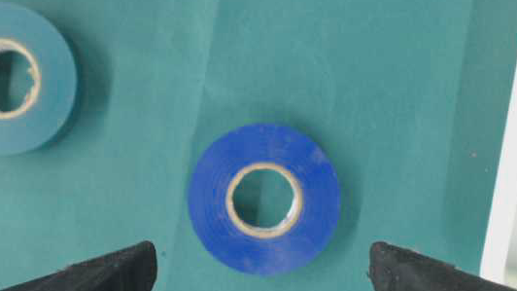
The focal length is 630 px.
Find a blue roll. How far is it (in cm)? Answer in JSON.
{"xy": [263, 198], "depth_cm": 31.2}
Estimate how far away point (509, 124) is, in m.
0.28
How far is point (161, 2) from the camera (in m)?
0.30
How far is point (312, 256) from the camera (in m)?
0.30
